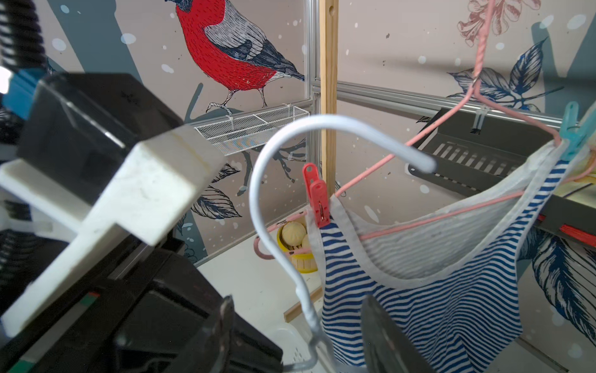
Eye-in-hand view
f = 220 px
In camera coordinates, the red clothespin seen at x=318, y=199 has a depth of 6.7 inches.
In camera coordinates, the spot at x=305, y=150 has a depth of 32.7 inches.
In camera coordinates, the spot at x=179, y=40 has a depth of 18.4 inches.
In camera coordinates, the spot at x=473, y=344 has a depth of 14.7 inches.
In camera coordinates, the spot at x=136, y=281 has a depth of 4.2 inches.
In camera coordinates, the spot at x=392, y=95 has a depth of 19.9 inches.
